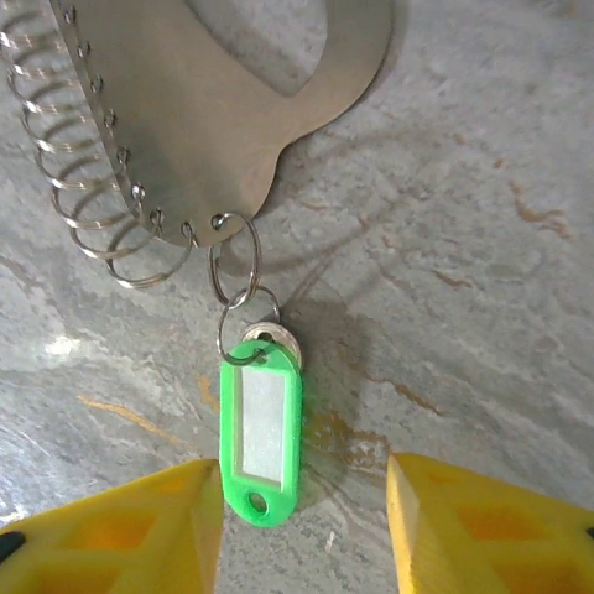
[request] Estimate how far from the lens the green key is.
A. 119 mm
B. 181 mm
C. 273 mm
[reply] A.
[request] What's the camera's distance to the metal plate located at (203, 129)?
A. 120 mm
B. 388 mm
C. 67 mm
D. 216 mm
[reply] A.
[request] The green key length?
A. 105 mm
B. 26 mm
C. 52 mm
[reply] C.
